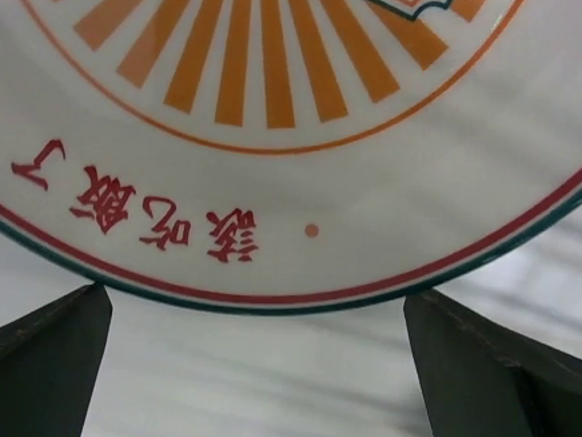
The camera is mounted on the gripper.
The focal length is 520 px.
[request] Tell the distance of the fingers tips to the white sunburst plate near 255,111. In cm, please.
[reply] 5.2 cm
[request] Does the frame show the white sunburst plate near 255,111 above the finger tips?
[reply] yes
